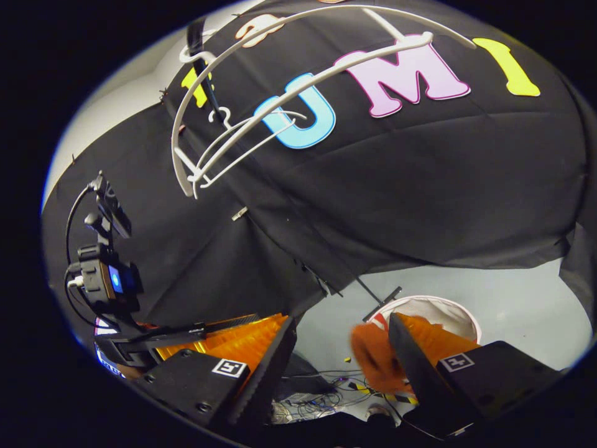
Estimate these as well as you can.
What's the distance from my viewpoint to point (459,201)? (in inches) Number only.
22.2
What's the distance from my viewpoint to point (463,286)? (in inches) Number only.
29.1
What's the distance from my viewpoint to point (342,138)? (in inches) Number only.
24.7
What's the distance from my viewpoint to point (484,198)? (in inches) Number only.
19.3
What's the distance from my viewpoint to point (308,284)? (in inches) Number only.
52.0
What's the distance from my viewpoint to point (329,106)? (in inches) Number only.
21.9
